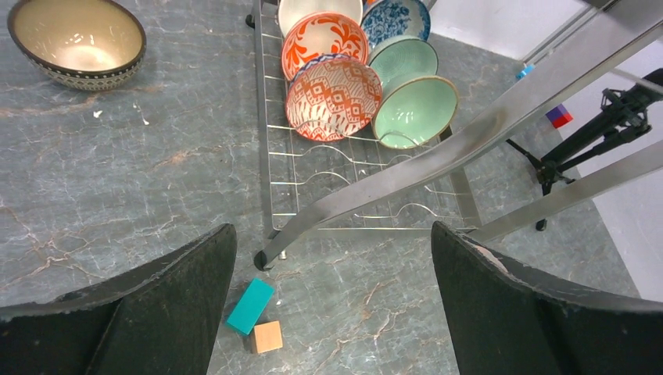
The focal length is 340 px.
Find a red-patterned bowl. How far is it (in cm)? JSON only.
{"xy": [335, 93], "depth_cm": 43.4}
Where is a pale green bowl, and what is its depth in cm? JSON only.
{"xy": [417, 108], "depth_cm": 46.5}
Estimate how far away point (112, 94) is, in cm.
38.6
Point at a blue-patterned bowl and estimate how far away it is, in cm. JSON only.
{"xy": [396, 17], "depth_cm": 53.2}
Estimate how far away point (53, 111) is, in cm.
35.2
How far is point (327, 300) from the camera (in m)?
0.389
